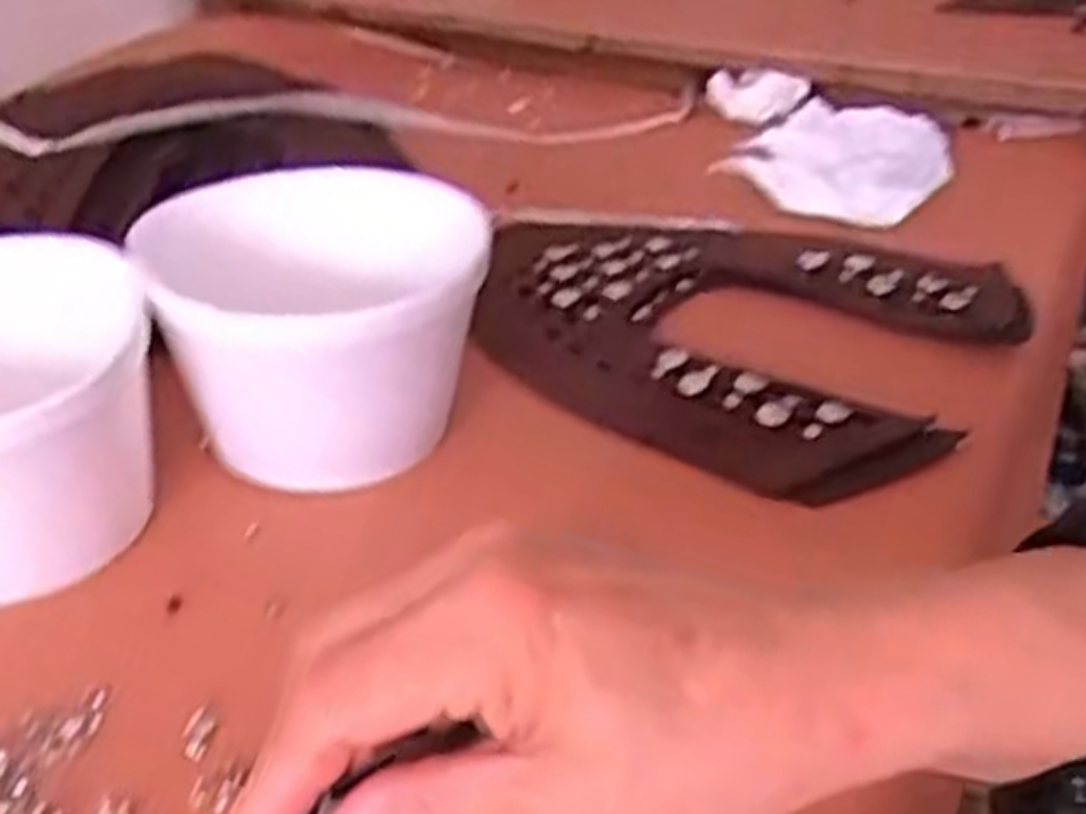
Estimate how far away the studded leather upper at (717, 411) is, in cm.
55.7
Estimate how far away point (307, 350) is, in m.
0.436
